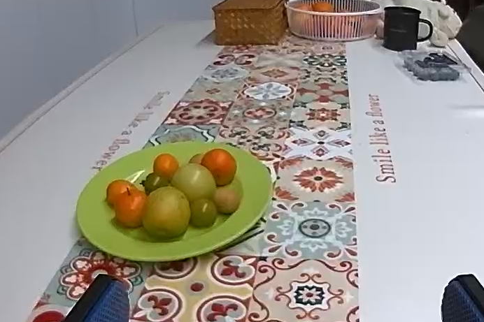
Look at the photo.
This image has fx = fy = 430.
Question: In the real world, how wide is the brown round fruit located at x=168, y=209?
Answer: About 1.7 inches

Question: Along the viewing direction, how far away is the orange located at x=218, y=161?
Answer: About 18.7 inches

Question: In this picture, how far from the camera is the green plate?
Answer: About 16.0 inches

